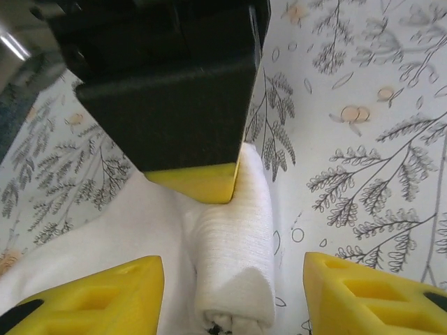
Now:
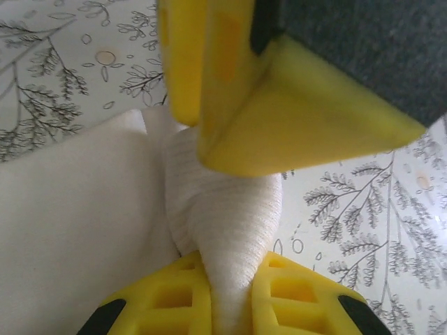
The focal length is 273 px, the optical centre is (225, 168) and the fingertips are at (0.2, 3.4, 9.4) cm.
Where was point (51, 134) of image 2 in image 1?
[118, 185]
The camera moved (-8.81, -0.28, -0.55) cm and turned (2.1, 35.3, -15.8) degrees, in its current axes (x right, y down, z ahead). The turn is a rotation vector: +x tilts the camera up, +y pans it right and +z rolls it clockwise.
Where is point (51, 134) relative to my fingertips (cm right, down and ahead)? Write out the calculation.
Same point in image 1: (118, 185)
Lens distortion: small
Corrected for the turn = (118, 185) rotated by (-2.1, -35.3, 15.8) degrees = (-191, 125)
Disparity in x = -191 − 51 = -242 px
Pixels from centre = -191 − 225 = -416 px
Depth = (focal length × move right − pixels from centre × move ahead) / disparity = (273 × (-8.81) − (-416) × (-0.55)) / (-242) = (-2405.13 − 228.8) / (-242) = -2633.93 / (-242) = 10.9 cm
Right of the camera ≈ -7.1 cm
Down from the camera ≈ -1.4 cm
From the fingertips = (right, down, depth) − fingertips = (-7.1, -1.4, 10.9) − (0.2, 3.4, 9.4) = (-7.3, -4.8, 1.5) cm
Is that point where the fingertips would close? no
